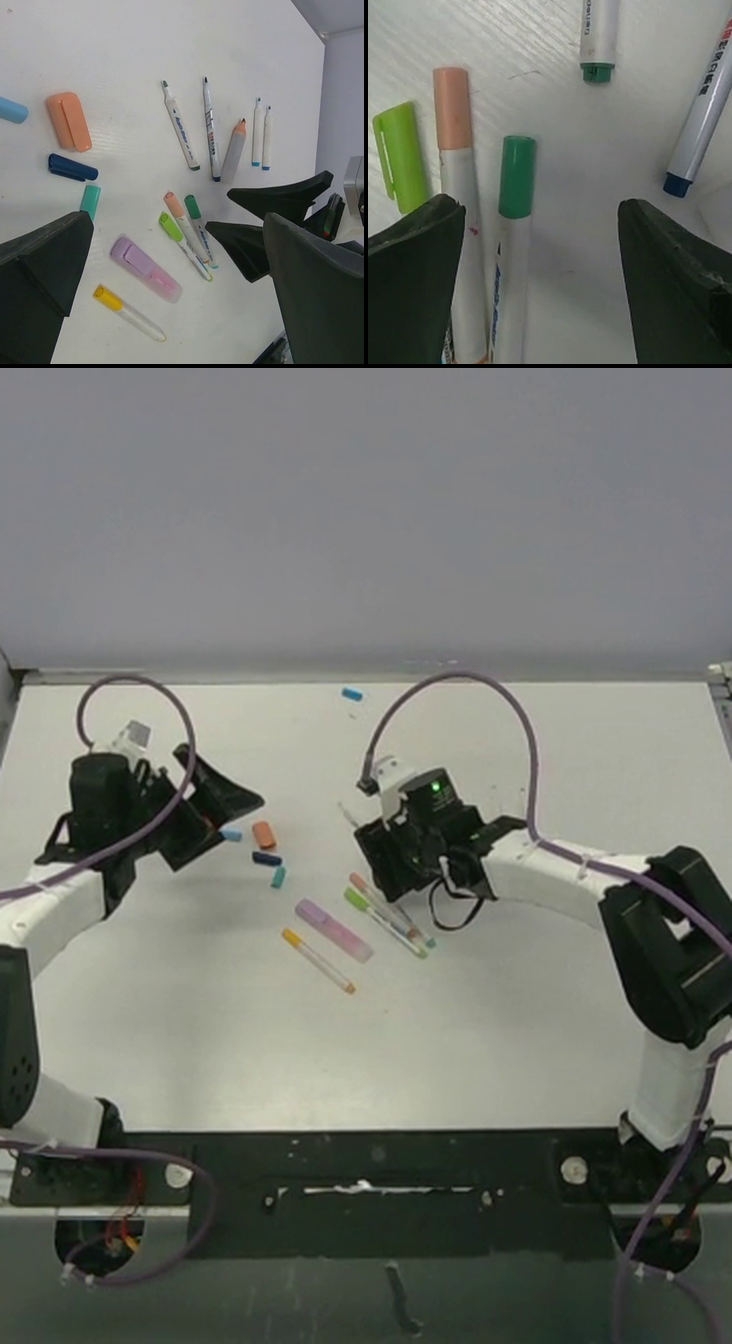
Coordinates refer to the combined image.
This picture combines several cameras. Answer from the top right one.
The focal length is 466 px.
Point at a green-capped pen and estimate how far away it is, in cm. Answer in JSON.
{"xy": [510, 283], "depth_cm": 18.5}
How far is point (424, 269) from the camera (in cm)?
10.5
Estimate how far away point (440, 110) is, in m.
0.173
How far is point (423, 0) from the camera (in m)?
0.175
